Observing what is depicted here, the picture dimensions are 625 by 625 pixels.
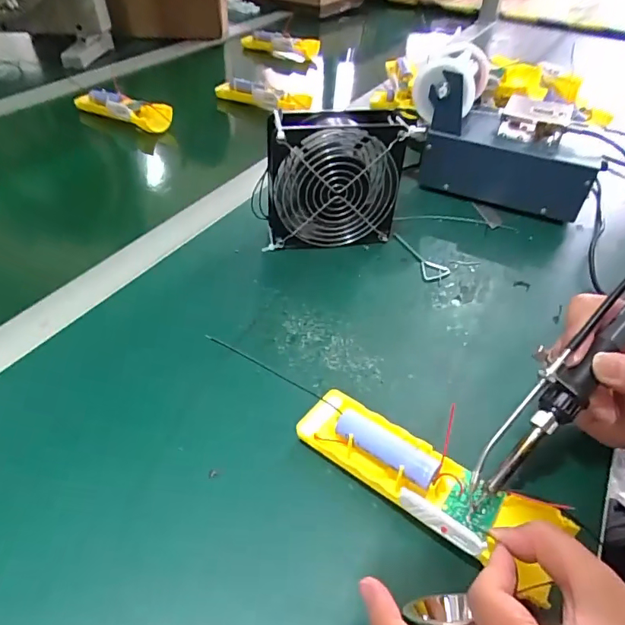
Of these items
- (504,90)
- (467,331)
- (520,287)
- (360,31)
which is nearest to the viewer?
(467,331)

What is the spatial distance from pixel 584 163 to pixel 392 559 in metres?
0.425

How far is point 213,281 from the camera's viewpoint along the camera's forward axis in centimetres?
42.6

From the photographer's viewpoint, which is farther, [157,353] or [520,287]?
[520,287]

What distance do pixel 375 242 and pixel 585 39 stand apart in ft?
3.119

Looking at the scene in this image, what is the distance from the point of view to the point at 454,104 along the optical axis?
48.9cm

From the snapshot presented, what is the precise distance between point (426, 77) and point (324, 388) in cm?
34.2

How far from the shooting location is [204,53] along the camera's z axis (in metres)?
0.929

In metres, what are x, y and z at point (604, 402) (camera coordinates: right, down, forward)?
(0.164, 0.051, 0.268)

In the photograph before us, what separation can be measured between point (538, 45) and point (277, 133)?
95.4 cm

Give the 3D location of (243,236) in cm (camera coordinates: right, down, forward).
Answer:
(-6.9, -7.5, 47.5)

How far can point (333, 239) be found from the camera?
0.473 m

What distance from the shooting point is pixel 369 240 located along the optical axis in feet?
1.580

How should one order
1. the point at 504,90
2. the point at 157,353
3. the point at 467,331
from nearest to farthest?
the point at 157,353 < the point at 467,331 < the point at 504,90

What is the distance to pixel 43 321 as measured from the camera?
385 mm

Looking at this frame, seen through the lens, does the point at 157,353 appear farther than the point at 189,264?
No

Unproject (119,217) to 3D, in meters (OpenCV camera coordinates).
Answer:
(-0.505, -0.250, 1.251)

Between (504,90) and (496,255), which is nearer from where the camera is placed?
(496,255)

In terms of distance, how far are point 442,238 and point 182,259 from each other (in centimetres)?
26.4

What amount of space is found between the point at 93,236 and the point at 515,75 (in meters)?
1.096

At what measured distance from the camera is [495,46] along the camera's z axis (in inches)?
41.87

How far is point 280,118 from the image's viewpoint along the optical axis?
40.0 cm

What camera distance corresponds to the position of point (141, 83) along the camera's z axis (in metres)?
0.829
